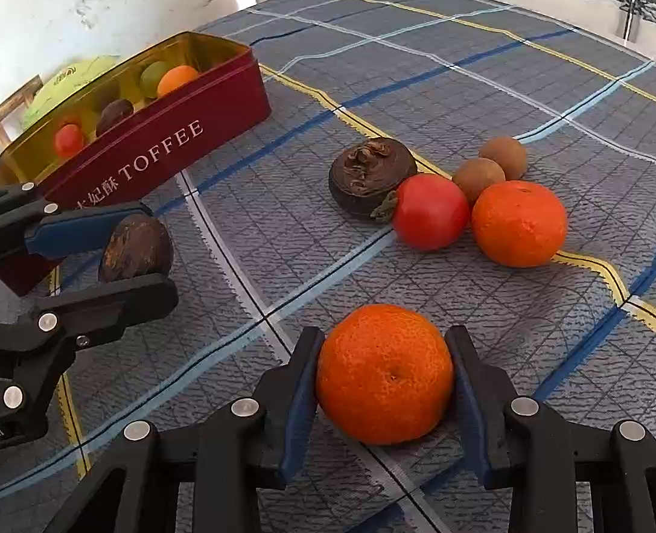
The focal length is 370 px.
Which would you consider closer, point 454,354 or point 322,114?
point 454,354

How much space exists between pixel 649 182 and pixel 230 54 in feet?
0.981

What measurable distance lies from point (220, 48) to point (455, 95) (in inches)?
7.51

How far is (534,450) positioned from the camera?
0.193 ft

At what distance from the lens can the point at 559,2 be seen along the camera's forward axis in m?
0.394

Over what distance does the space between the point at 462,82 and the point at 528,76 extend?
0.059 metres

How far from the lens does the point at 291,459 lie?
0.074m

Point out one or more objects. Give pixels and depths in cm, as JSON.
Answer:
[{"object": "orange", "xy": [384, 373], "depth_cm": 9.1}]

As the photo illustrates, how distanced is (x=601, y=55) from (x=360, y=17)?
27.7cm

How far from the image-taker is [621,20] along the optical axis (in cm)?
33.5

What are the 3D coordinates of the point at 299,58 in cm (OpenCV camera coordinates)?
(-3.2, -18.9, 30.5)

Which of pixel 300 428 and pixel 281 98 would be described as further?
pixel 281 98

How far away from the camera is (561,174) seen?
0.161 meters

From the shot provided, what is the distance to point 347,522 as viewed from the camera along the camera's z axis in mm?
95

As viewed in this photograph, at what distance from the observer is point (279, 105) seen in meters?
0.252

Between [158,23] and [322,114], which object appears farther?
[158,23]

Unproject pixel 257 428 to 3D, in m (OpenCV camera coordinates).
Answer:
(-0.016, 0.036, 0.077)

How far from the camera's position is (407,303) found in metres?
0.139
